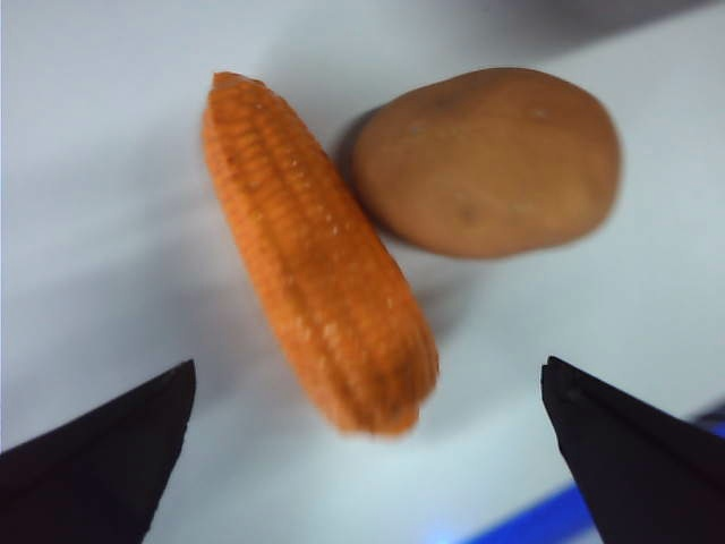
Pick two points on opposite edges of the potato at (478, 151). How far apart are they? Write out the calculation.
Physical span ≈ 6.2 cm
Edge pixels: (463, 75), (499, 257)
Span in pixels = √((499 − 463)² + (257 − 75)²) = 186 px
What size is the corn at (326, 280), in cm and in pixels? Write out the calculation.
Physical span ≈ 13.3 cm
Edge pixels: (223, 73), (403, 433)
Span in pixels = √((403 − 223)² + (433 − 73)²) = 402 px
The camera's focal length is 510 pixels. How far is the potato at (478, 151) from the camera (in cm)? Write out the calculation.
Depth = focal length × physical span ÷ span in pixels = 510 × 6.2 ÷ 186 = 17.0 cm
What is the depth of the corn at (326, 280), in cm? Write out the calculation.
Depth = focal length × physical span ÷ span in pixels = 510 × 13.3 ÷ 402 = 16.9 cm
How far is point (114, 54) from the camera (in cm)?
21.1
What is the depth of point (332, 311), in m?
0.152
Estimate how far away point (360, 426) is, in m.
0.155
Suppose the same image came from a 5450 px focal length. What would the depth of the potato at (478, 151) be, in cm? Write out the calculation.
Depth = focal length × physical span ÷ span in pixels = 5450 × 6.2 ÷ 186 = 181.7 cm
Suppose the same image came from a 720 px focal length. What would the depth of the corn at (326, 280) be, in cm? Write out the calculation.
Depth = focal length × physical span ÷ span in pixels = 720 × 13.3 ÷ 402 = 23.8 cm
